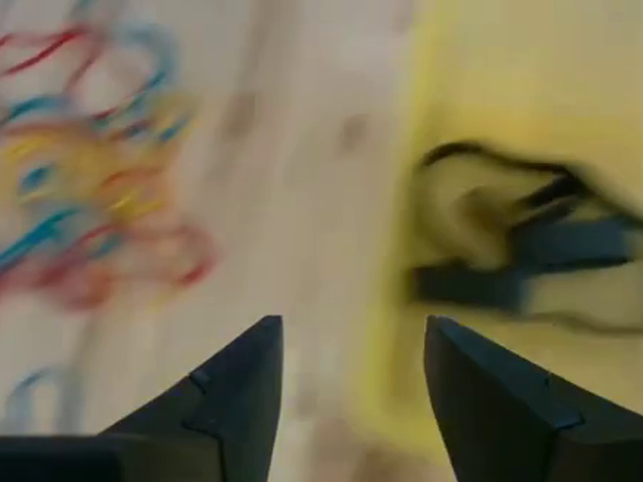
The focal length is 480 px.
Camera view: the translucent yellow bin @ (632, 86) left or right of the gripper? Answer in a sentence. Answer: In the photo, the translucent yellow bin is found to the right of the gripper.
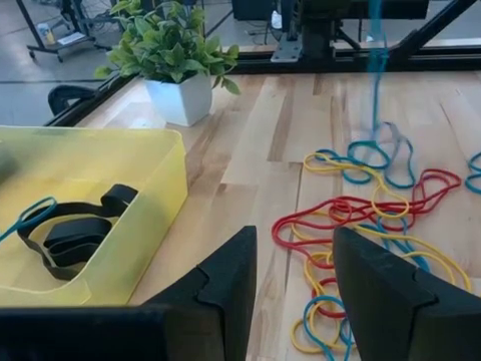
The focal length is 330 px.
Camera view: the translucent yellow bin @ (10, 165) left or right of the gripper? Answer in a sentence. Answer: In the photo, the translucent yellow bin is found to the left of the gripper.
